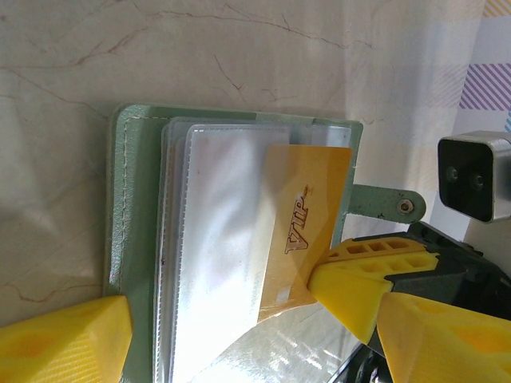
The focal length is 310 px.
Given the gold card located at (307, 215) and the holder located at (132, 239), the closer one to the gripper is the holder.
